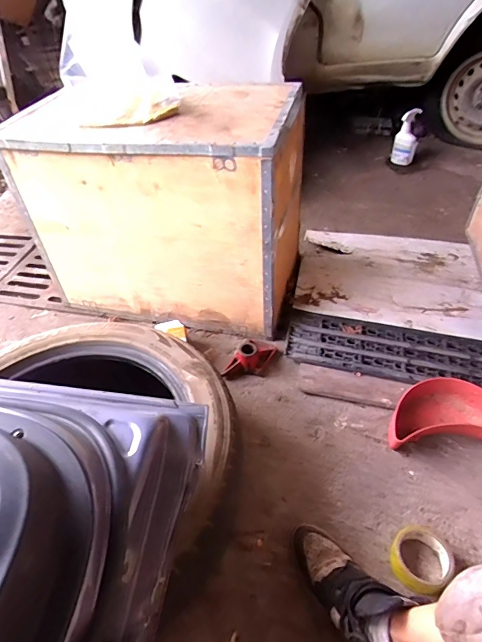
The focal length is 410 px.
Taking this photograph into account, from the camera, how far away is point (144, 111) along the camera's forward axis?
90.6 cm

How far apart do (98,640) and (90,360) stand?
54.3cm

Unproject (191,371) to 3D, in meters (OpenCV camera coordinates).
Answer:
(-0.099, 0.100, 0.812)

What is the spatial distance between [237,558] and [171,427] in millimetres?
328

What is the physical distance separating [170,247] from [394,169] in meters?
1.171

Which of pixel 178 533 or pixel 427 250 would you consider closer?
pixel 178 533

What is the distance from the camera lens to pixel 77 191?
0.976 metres

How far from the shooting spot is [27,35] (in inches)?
74.51

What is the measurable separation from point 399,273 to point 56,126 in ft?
3.257

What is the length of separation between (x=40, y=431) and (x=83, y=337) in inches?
16.13

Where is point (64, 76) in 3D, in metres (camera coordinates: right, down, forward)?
(-0.358, -0.498, 0.835)

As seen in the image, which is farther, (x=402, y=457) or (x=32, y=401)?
(x=402, y=457)

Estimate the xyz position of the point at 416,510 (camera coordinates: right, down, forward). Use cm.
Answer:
(34.3, 37.0, 80.1)

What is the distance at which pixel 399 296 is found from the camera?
115.4 cm

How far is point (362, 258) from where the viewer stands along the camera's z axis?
1306 mm

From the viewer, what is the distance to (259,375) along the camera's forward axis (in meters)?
1.056

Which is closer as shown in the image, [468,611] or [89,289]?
[468,611]

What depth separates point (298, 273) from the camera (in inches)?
52.07

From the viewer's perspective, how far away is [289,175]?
1.022 m

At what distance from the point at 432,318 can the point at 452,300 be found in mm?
93

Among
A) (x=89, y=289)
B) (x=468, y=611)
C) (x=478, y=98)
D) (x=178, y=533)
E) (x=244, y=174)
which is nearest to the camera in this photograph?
(x=468, y=611)

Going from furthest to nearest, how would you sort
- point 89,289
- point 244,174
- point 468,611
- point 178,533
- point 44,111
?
point 89,289 → point 44,111 → point 244,174 → point 178,533 → point 468,611

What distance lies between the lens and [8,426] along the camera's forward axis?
19.92 inches
